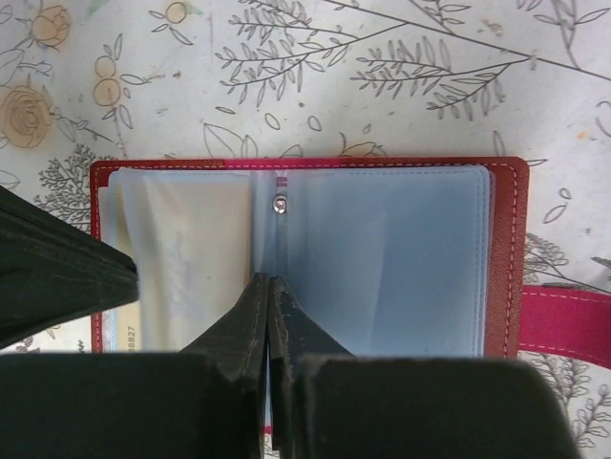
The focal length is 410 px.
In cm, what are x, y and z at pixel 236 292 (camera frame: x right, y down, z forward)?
(-2.6, 2.3, 15.2)

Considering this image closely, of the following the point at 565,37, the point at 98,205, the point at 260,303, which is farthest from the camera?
the point at 98,205

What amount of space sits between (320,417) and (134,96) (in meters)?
0.161

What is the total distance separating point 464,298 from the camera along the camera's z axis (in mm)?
139

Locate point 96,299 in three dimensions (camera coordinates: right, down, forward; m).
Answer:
(-0.068, 0.023, 0.129)

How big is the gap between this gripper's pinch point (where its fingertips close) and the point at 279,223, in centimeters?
2.3

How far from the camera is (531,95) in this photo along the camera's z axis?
0.447ft

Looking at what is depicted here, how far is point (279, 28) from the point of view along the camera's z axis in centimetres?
14.8

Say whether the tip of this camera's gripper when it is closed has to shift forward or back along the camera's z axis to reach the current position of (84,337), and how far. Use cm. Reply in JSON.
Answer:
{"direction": "forward", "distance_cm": 2.4}

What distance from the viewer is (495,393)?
0.033 metres

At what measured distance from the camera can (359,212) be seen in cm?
14.2

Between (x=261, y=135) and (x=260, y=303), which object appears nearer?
(x=260, y=303)

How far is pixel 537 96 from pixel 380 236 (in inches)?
2.58

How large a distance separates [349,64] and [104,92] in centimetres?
9.9

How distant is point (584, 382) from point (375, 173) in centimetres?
9.5

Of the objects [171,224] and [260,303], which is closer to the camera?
[260,303]

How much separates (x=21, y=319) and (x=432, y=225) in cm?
13.3

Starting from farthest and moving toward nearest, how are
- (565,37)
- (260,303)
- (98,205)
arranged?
(98,205) → (565,37) → (260,303)

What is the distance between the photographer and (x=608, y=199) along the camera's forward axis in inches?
5.30

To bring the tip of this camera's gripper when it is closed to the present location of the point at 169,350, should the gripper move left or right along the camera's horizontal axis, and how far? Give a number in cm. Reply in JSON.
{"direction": "left", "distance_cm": 4.2}

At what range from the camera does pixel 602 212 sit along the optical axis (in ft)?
0.443

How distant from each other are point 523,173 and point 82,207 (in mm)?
167

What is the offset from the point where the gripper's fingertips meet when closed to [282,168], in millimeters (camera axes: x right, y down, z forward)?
(5, -42, 1)

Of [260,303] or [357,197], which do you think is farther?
[357,197]

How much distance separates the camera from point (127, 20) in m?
0.158

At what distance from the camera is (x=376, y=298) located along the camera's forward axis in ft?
0.468

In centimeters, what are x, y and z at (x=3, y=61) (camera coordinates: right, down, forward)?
(-13.3, -7.4, 17.0)
